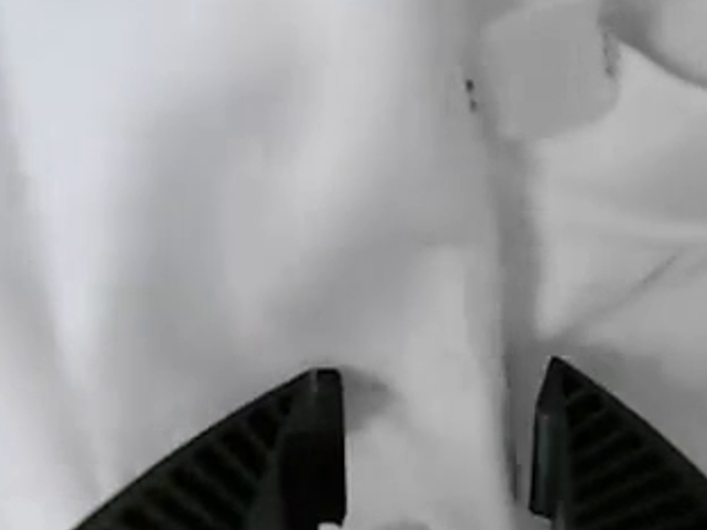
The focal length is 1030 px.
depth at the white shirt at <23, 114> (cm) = 12.5
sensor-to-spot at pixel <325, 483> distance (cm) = 12.2
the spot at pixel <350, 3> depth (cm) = 11.3
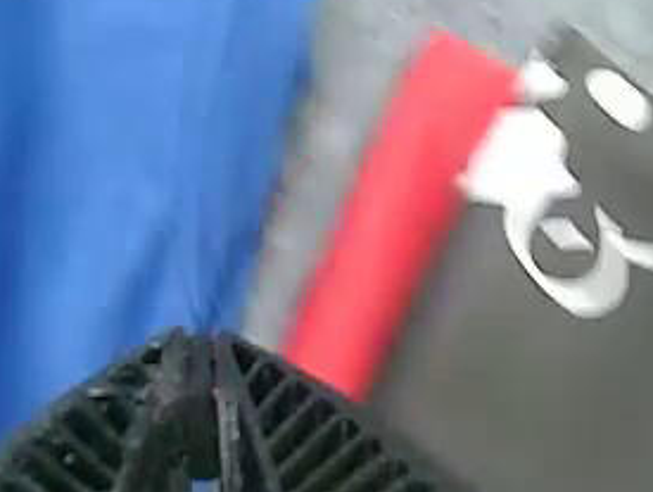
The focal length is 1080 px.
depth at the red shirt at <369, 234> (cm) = 24.5
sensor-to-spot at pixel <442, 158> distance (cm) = 25.1
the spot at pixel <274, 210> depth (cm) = 25.4
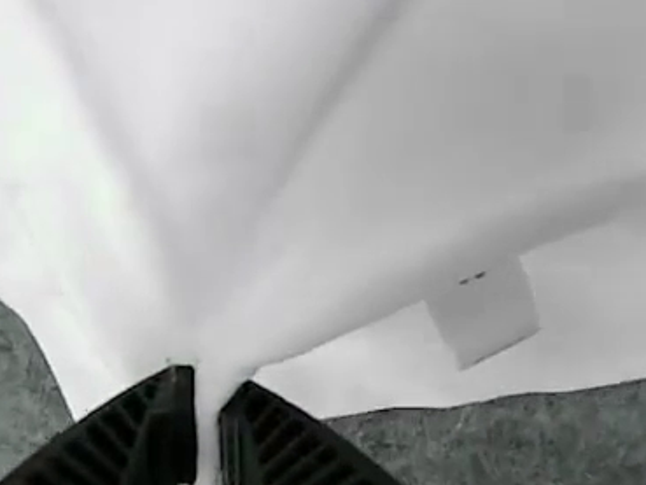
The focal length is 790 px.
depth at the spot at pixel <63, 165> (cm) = 13.0
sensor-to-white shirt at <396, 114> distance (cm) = 13.5
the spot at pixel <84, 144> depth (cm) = 12.9
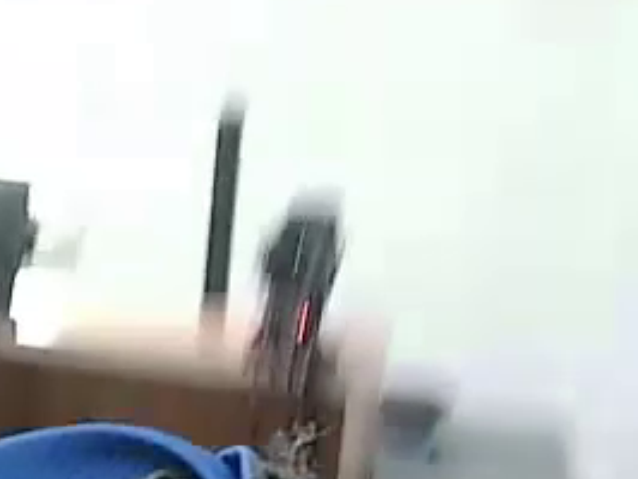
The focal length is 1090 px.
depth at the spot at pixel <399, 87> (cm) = 177.9
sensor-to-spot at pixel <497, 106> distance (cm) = 173.9
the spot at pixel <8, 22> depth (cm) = 199.1
